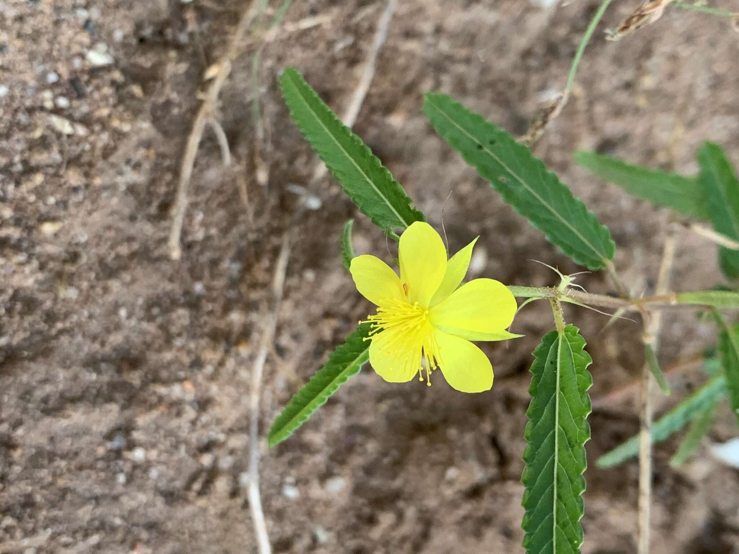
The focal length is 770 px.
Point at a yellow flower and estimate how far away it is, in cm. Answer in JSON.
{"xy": [432, 313], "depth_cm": 13.7}
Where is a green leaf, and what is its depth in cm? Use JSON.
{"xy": [522, 181], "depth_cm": 15.2}
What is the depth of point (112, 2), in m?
0.17
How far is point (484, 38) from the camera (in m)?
0.20
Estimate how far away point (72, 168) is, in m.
0.16
